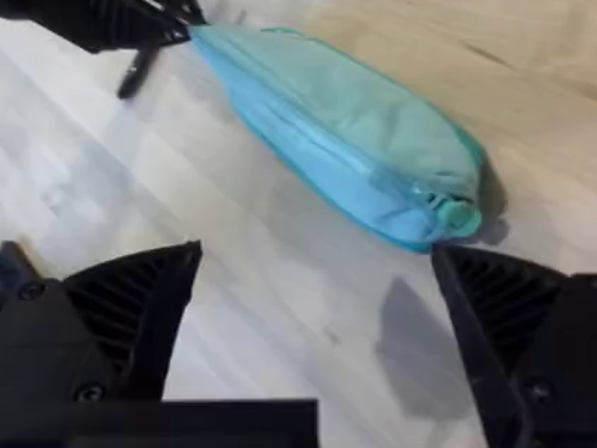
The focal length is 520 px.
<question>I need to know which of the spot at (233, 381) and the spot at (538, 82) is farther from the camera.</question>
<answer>The spot at (233, 381).</answer>
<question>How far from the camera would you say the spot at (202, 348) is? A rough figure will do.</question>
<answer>Approximately 16 inches.</answer>
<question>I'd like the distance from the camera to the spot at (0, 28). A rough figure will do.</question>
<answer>Approximately 27 inches.</answer>
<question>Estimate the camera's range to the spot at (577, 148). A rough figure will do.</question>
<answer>Approximately 11 inches.</answer>
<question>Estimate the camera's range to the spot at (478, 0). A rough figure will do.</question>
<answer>Approximately 13 inches.</answer>
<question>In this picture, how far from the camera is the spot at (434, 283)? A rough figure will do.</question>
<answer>Approximately 13 inches.</answer>
